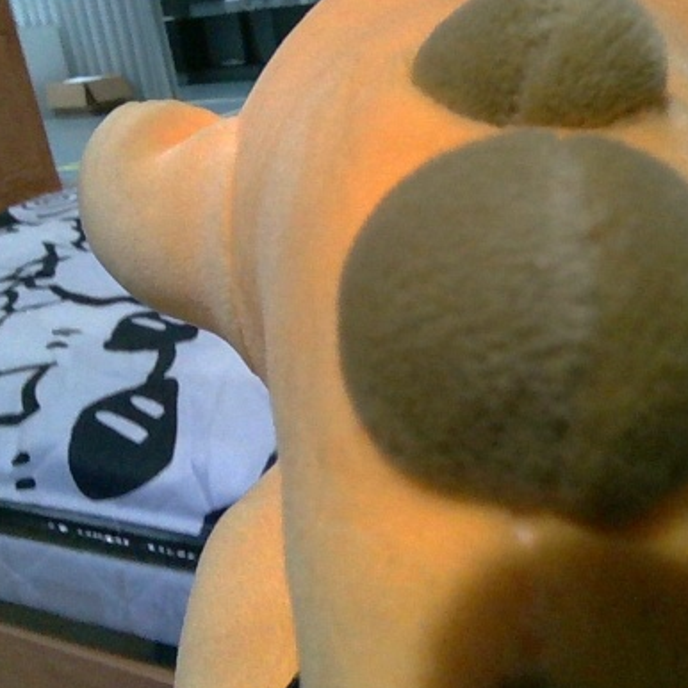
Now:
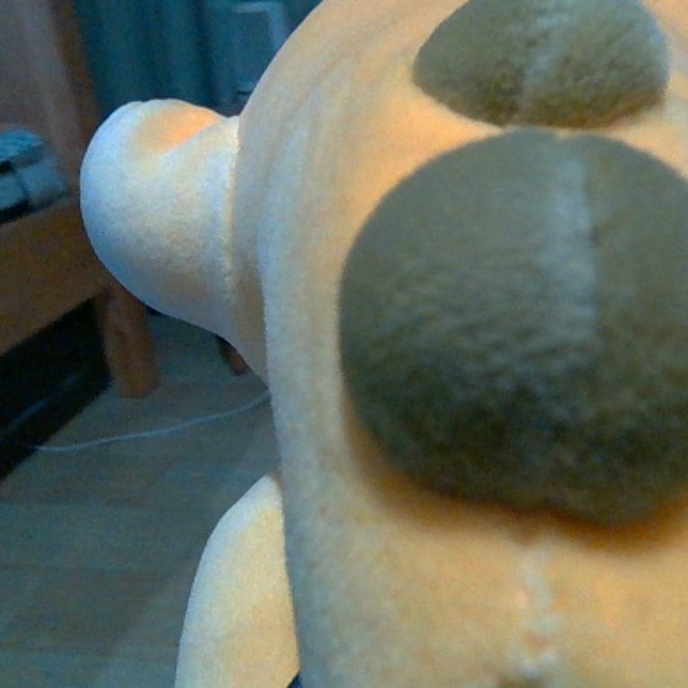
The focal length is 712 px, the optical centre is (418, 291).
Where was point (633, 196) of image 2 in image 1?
moved
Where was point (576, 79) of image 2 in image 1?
moved
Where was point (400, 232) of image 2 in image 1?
moved
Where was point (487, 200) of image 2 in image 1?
moved
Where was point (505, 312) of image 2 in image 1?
moved
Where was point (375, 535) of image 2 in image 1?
moved
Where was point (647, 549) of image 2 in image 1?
moved
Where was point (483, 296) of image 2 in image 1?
moved
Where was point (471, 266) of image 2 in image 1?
moved
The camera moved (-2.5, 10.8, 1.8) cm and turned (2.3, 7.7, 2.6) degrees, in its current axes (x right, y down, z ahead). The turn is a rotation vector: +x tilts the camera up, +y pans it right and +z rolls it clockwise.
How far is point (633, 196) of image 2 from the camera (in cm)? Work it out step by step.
Same point in image 1: it moved, so can't triangulate
Depth by eye ≈ 5.0 cm
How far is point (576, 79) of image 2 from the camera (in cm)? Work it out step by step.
Same point in image 1: it moved, so can't triangulate
Depth by eye ≈ 5.5 cm
